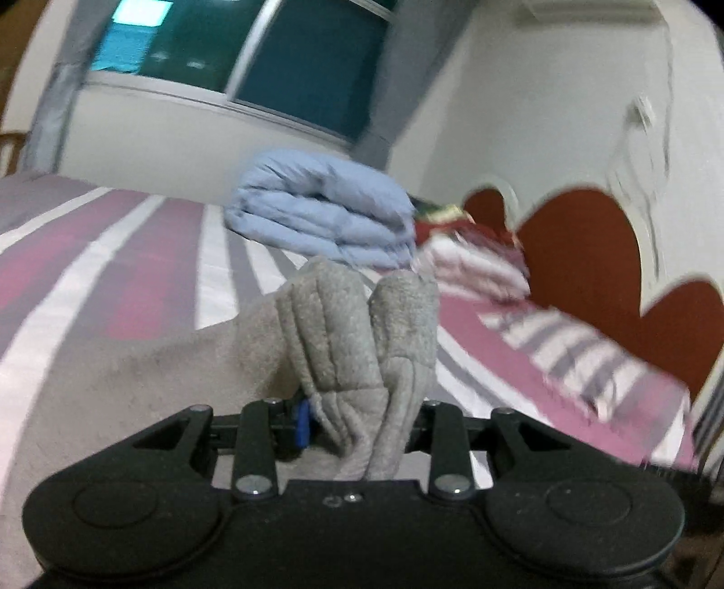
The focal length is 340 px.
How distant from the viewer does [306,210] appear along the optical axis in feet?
2.675

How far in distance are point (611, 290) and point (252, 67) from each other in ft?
5.963

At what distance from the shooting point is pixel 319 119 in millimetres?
1584

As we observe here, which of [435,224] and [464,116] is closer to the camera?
[435,224]

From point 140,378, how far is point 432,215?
3.096 ft

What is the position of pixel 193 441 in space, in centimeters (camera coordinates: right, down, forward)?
(-4.1, 3.4, 7.4)

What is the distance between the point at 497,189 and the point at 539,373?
40.00 inches

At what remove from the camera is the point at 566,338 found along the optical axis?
0.732m

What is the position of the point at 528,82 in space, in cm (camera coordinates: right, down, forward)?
(87.5, -113.7, 124.7)

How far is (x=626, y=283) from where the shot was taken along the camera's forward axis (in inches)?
32.84

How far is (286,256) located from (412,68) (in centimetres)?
147.1

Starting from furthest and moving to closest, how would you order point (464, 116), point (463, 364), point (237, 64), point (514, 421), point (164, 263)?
point (464, 116), point (237, 64), point (463, 364), point (164, 263), point (514, 421)

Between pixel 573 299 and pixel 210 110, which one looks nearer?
pixel 573 299

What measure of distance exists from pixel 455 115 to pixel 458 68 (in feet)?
1.220

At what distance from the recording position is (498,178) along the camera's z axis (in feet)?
4.632

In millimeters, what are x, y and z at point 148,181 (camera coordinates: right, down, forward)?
(-959, -584, 1264)

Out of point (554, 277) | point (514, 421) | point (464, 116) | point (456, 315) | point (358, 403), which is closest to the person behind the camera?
point (514, 421)

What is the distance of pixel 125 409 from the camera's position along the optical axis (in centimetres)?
18.9

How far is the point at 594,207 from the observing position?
0.949m

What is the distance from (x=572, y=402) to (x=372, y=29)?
1997 millimetres

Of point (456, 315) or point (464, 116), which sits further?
point (464, 116)

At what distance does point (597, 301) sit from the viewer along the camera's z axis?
36.45 inches

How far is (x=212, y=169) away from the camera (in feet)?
4.573
